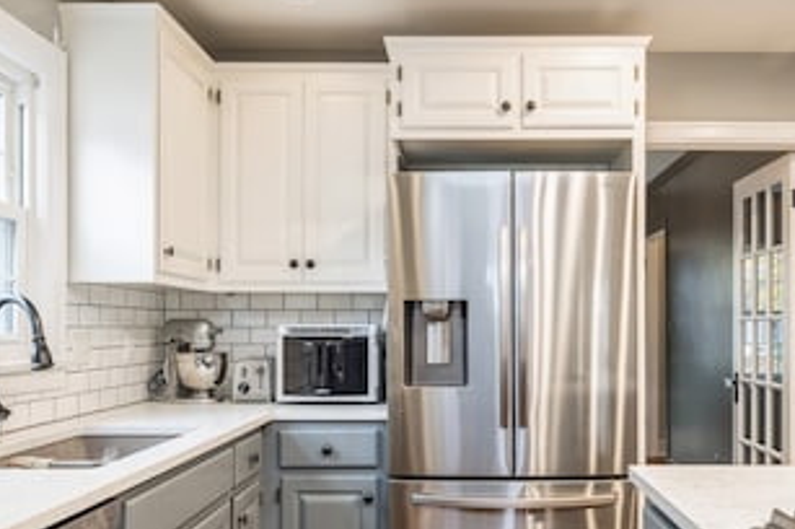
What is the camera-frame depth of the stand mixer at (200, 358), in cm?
313.7
